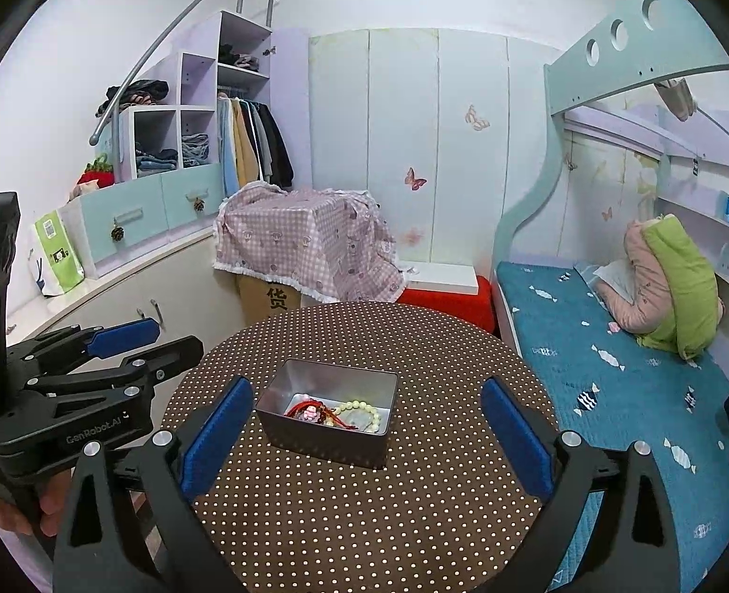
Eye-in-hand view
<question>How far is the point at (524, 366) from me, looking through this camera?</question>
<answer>Approximately 16.5 inches.</answer>
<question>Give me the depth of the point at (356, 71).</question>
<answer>Approximately 51.7 inches.</answer>
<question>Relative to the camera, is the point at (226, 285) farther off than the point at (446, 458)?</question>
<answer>Yes.</answer>
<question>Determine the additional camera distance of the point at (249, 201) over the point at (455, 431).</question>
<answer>Approximately 37.9 inches.</answer>
